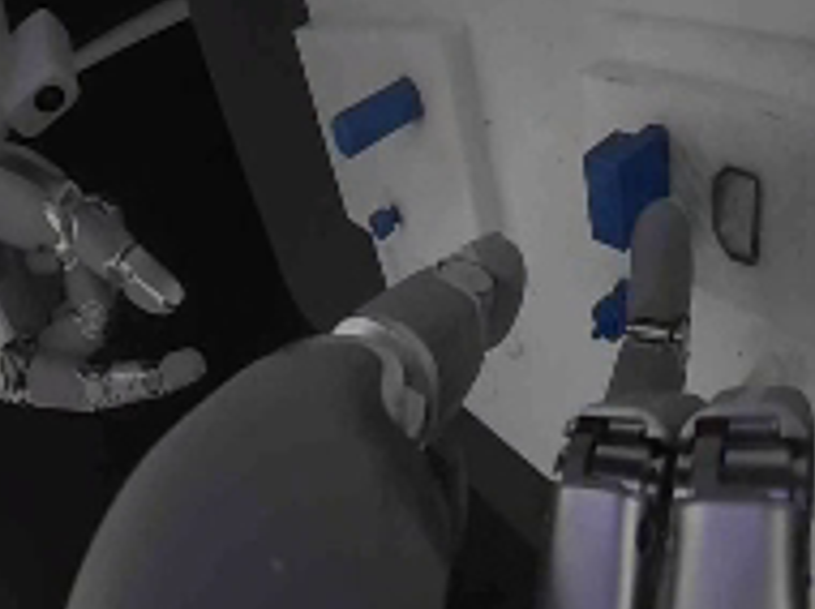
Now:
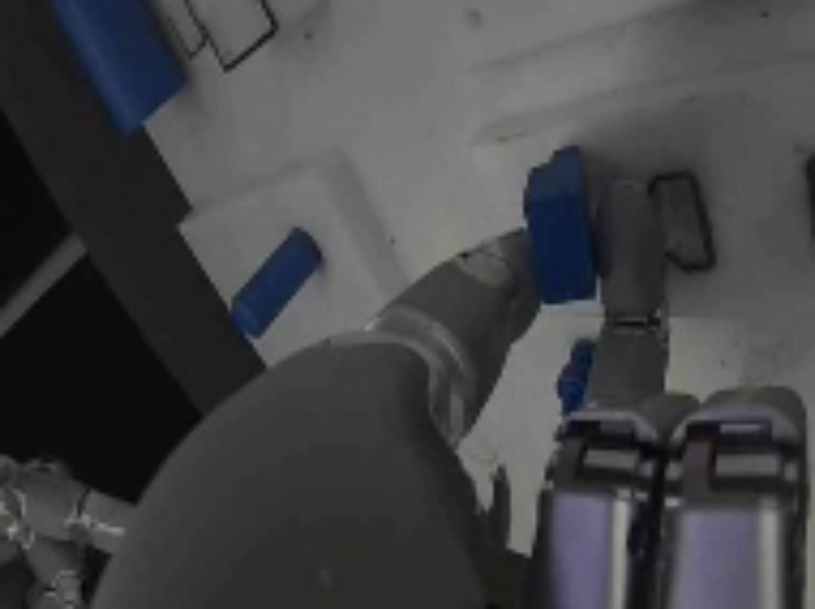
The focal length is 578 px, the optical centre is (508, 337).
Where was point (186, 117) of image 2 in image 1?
out of view
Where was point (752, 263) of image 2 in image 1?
[786, 276]
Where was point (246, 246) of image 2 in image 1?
[354, 75]
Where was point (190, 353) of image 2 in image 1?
[266, 150]
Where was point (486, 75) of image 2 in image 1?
[611, 18]
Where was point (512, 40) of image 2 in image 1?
[641, 1]
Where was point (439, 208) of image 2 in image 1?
[538, 112]
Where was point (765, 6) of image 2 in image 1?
out of view
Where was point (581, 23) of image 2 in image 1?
[702, 14]
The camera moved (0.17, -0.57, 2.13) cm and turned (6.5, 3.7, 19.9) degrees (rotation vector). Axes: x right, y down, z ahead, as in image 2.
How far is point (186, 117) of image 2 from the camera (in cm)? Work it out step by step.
In image 1: out of view, so can't triangulate
Depth by eye ≈ 23.6 cm
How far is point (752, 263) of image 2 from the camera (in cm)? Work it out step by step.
In image 1: (786, 276)
Lens distortion: too large to triangulate
Depth by eye ≈ 12.6 cm
